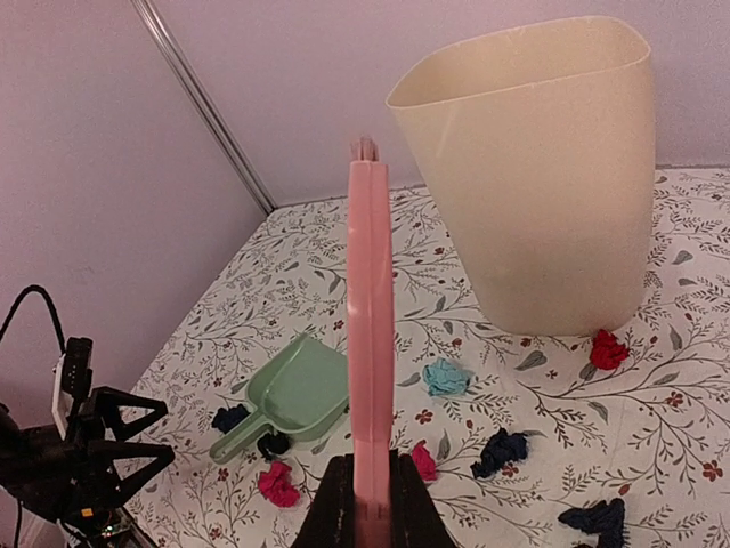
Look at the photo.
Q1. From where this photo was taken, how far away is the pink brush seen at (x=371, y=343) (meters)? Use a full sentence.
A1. The distance from the camera to the pink brush seen at (x=371, y=343) is 0.076 meters.

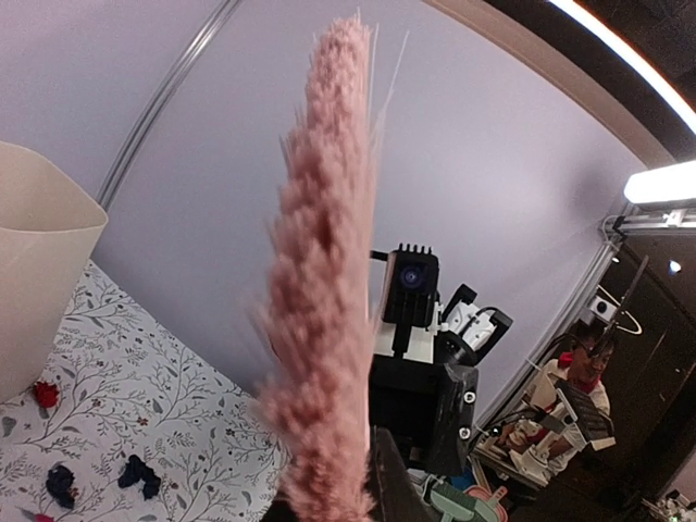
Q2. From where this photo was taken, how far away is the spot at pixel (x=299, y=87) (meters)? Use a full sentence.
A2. The distance from the camera to the spot at pixel (x=299, y=87) is 0.734 meters.

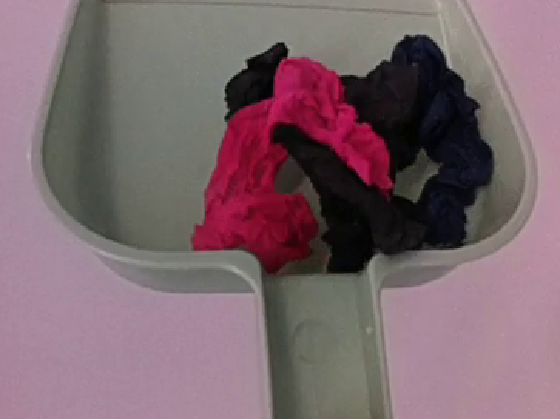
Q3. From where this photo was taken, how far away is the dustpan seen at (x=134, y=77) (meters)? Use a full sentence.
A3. The distance from the camera to the dustpan seen at (x=134, y=77) is 0.164 meters.

